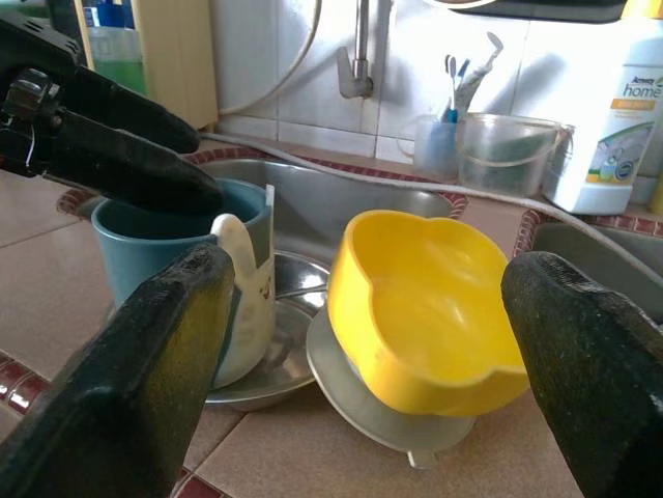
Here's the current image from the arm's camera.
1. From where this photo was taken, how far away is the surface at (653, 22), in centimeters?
40.9 cm.
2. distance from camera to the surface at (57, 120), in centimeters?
14.3 cm.
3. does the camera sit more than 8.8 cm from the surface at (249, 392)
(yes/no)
Yes.
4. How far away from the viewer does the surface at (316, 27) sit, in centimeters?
58.8 cm.
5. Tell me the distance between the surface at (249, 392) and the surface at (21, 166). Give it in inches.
5.2 in.
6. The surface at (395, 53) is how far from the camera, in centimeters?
60.1 cm.
